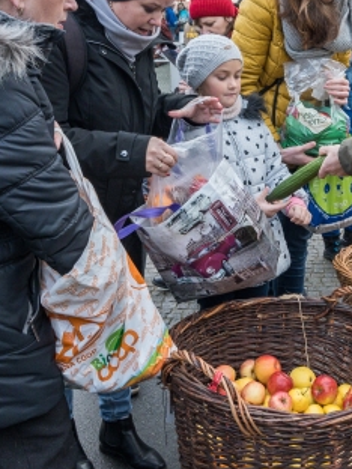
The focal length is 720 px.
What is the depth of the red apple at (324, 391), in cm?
226.6
